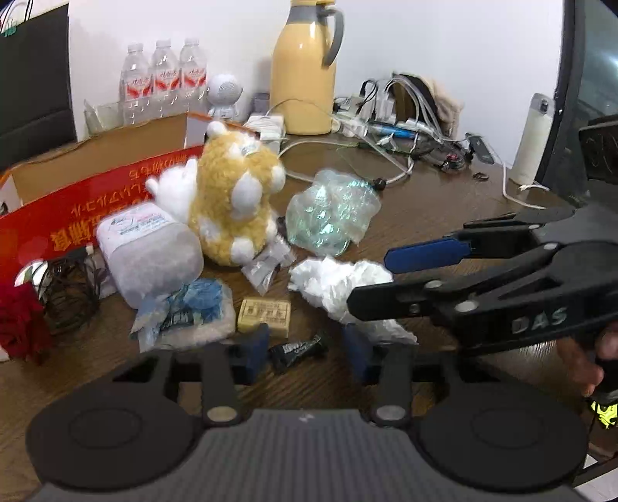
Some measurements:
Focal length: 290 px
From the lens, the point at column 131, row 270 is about 160 mm away.
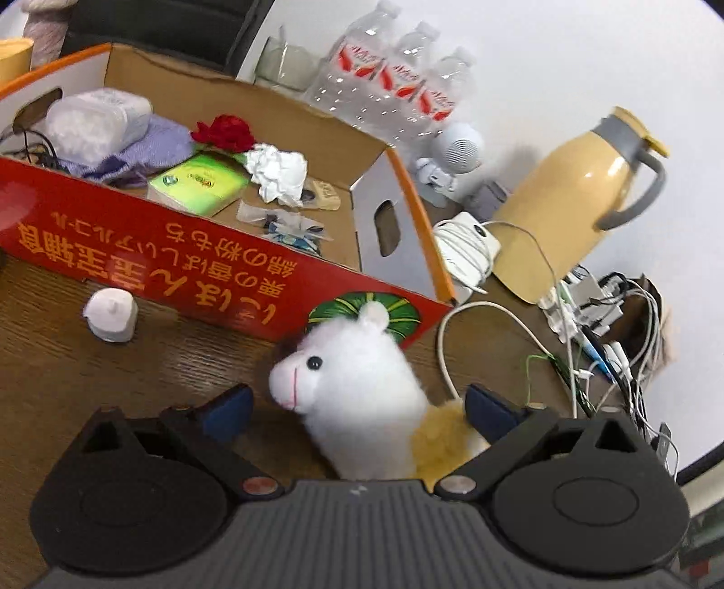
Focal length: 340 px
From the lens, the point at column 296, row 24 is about 339 mm away.
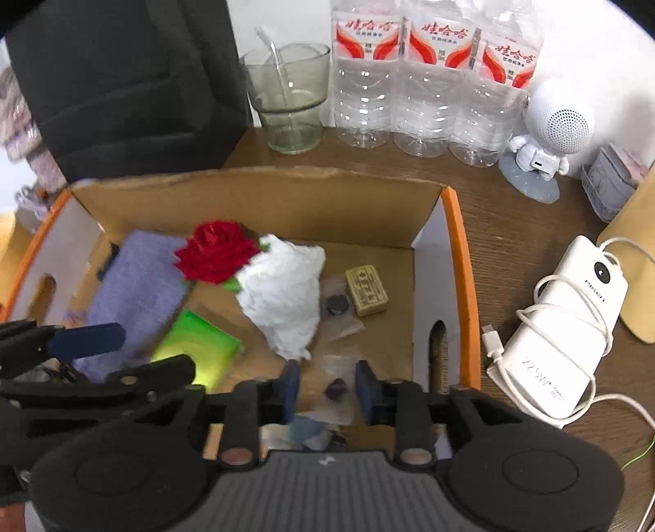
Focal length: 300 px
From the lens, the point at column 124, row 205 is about 214 mm away.
